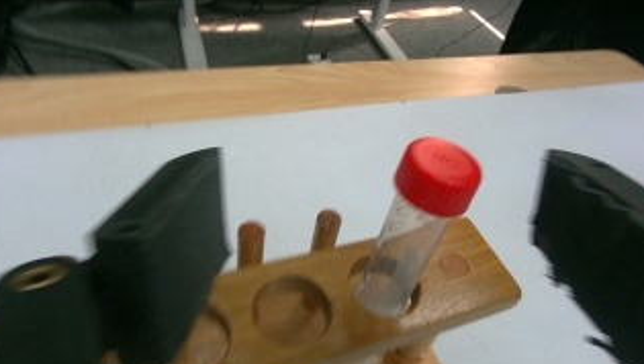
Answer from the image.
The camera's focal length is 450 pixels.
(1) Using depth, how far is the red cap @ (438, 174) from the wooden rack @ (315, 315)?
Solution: 0.057 m
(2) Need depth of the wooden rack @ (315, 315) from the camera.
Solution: 0.133 m
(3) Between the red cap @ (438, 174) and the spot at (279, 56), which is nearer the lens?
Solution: the red cap @ (438, 174)
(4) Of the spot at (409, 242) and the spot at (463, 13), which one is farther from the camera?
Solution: the spot at (463, 13)
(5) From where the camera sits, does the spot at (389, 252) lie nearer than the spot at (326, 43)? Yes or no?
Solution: yes
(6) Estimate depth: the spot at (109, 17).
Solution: 1.598 m
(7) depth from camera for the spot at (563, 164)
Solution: 0.089 m
